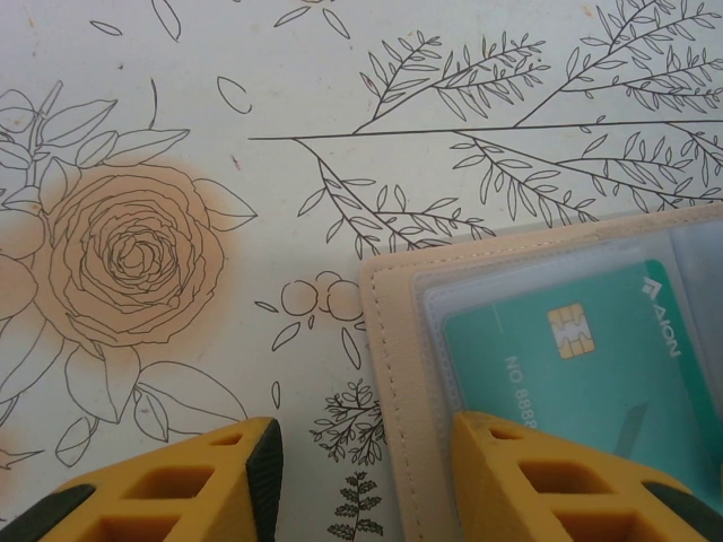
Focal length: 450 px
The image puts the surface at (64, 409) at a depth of 9.3 cm.
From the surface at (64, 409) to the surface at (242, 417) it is 3.7 cm.
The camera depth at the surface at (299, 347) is 10.0 cm.
